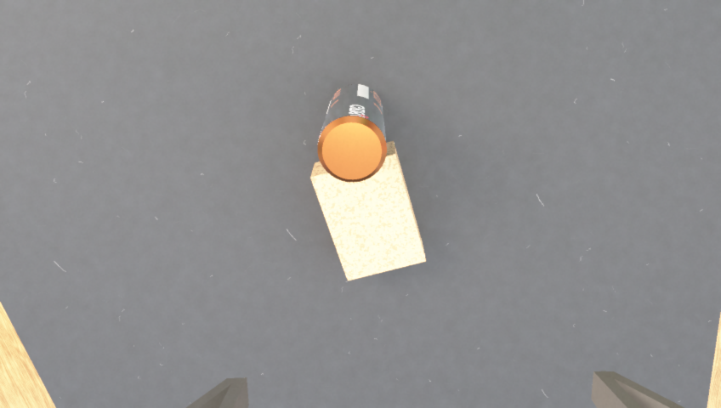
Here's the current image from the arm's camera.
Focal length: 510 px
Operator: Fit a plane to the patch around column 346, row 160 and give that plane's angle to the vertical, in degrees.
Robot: 90
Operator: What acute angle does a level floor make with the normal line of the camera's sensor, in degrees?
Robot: 66
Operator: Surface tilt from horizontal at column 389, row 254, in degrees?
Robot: 0
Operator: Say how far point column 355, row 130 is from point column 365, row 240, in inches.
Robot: 6.5
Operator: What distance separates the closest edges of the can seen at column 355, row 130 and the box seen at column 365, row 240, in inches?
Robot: 0.6
